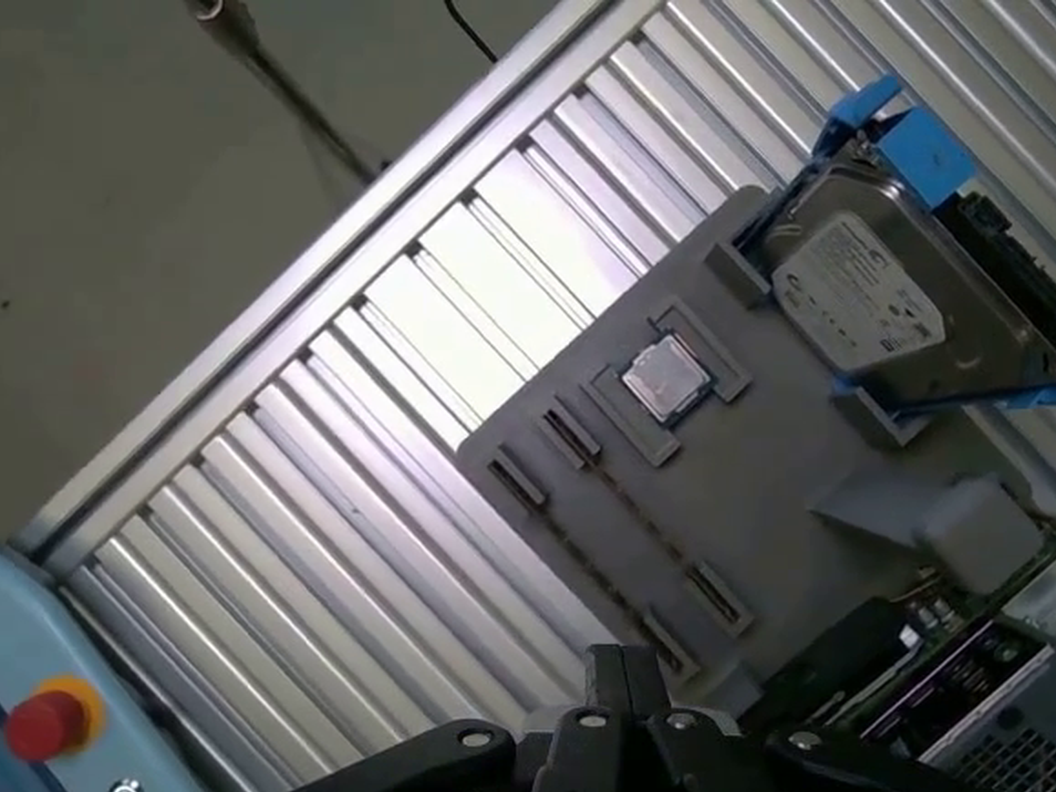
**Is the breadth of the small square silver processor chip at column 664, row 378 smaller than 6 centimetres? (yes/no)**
Yes

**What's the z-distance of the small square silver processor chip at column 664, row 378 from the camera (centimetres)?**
Approximately 35.1 centimetres

